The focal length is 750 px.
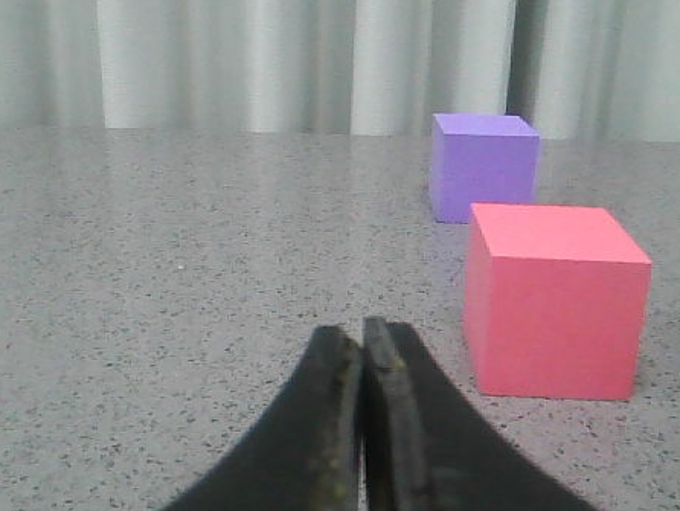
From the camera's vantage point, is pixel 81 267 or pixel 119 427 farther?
pixel 81 267

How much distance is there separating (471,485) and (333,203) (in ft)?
1.468

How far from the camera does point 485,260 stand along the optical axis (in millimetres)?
297

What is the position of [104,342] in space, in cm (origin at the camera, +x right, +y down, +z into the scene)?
(-10.4, 3.8, 33.7)

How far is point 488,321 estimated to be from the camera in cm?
29.2

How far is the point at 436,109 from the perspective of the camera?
71.8cm

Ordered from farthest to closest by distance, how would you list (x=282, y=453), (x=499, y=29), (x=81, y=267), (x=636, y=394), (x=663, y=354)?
(x=499, y=29), (x=81, y=267), (x=663, y=354), (x=636, y=394), (x=282, y=453)

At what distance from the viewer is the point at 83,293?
15.01 inches

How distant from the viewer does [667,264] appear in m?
0.430

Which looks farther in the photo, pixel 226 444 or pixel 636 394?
pixel 636 394

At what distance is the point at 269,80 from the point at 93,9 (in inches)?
6.67

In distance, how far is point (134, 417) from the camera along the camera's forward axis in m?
0.287

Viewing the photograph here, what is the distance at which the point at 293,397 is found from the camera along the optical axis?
0.319ft

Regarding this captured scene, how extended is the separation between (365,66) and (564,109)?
7.70 inches

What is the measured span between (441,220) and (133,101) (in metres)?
0.354

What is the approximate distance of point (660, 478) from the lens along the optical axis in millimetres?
259

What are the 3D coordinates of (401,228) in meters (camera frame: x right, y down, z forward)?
(0.040, -0.018, 0.476)

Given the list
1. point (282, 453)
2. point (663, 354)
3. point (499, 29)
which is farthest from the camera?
point (499, 29)

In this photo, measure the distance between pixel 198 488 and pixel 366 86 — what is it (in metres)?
0.638

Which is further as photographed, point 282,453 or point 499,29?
point 499,29

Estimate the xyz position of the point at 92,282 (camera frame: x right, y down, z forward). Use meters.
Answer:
(-0.128, 0.014, 0.393)

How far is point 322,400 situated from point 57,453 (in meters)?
0.202

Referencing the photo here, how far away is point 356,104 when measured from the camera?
2.292ft
